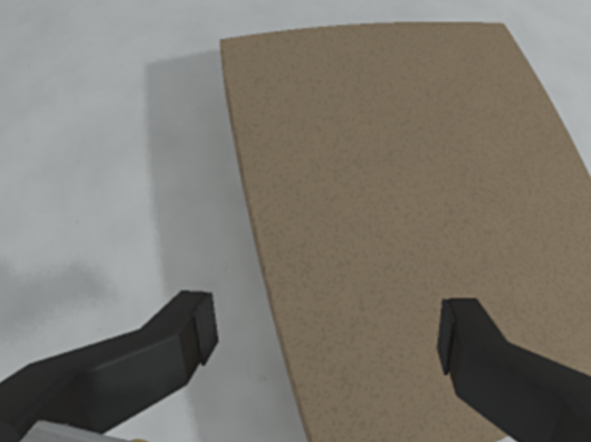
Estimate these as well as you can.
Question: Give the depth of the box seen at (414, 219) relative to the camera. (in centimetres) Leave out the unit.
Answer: 20.1

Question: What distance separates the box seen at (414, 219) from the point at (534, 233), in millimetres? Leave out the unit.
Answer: 68

